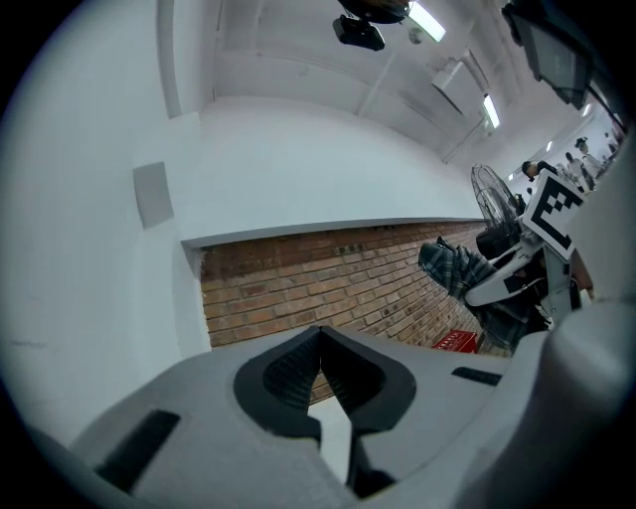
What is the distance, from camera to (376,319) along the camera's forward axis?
0.763 meters

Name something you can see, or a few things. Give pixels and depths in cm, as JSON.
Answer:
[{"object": "umbrella", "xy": [457, 270], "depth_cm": 17.1}]

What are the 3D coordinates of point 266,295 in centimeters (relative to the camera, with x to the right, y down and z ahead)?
(-23.6, 19.2, 65.0)

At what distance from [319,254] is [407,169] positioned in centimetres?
142.3

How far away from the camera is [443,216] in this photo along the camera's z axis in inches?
48.52

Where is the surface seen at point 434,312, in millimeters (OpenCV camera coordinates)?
(869, 441, 915)

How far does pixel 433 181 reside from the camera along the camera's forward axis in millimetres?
1538

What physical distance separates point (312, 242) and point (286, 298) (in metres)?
0.336

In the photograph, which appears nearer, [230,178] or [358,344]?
[358,344]

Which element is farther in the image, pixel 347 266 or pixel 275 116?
pixel 275 116

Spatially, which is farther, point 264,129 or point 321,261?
point 264,129

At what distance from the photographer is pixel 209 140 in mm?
690

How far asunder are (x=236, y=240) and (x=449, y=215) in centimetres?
196.7

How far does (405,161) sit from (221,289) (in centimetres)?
207.3

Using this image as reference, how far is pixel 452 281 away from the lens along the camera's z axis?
0.579 feet

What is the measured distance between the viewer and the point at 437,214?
1.189m

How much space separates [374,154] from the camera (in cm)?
119.8

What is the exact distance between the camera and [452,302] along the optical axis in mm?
1024
